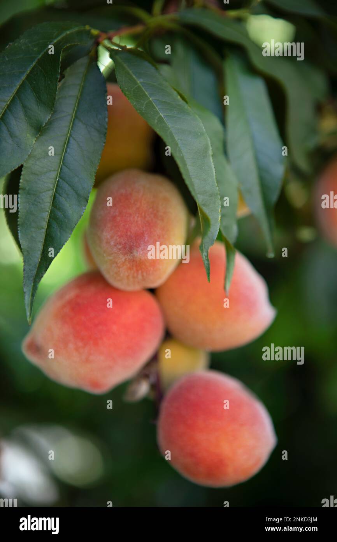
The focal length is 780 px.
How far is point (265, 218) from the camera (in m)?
0.406
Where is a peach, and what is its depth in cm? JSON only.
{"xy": [94, 334], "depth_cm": 38.7}
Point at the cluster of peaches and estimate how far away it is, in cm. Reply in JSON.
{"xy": [141, 317], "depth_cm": 39.9}
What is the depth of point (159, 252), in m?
0.370
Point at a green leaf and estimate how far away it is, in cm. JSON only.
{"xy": [60, 172], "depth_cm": 33.8}
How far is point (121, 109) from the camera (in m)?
0.400
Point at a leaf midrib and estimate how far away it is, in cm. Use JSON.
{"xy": [57, 176], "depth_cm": 33.7}
